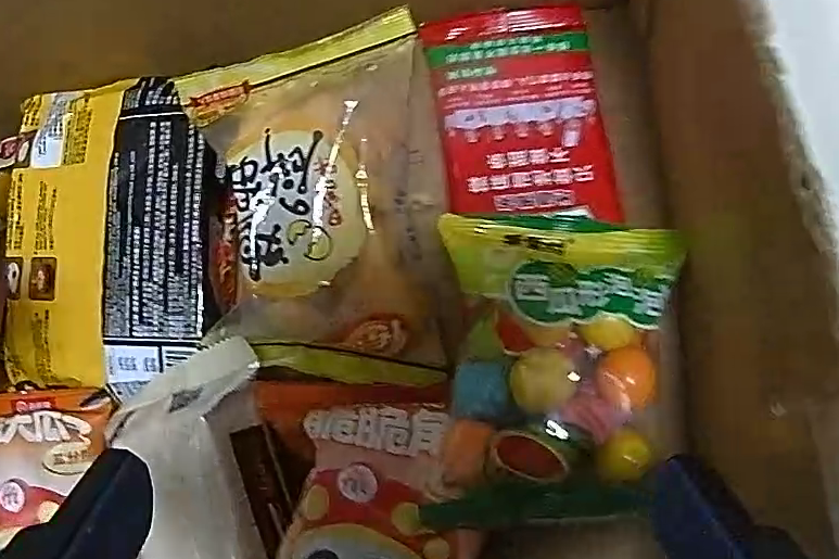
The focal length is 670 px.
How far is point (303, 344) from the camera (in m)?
0.205
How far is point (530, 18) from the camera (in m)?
0.224
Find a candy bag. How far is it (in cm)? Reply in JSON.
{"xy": [558, 433], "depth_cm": 16.6}
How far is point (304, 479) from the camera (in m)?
0.202
